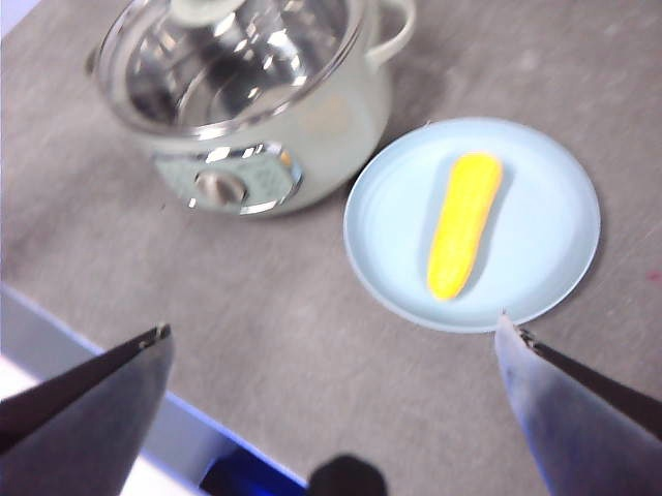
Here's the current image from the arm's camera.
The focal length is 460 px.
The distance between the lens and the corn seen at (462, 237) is 0.364 metres.
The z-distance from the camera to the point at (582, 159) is 0.409 metres.
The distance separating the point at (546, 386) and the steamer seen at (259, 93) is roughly 0.465 metres.
